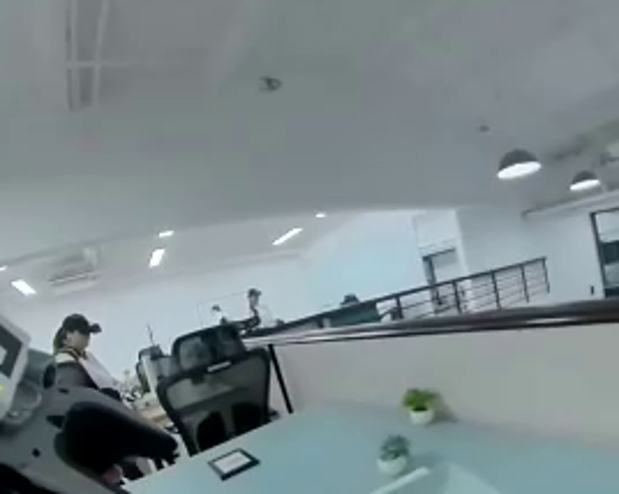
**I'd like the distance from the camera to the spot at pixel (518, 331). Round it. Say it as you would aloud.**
Sixty-three centimetres

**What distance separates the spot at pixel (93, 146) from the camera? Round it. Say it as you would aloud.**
Three hundred centimetres

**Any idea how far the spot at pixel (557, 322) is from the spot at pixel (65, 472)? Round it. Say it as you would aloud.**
Seventy-four centimetres

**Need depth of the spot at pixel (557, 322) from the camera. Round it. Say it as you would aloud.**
Fifty-six centimetres

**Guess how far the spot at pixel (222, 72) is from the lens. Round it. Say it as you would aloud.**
Three hundred thirty-two centimetres

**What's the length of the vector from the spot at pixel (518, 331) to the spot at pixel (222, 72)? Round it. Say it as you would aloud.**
Three hundred forty-eight centimetres

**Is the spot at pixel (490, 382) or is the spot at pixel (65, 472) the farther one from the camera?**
The spot at pixel (490, 382)

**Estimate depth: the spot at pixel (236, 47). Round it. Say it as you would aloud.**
Three hundred nine centimetres

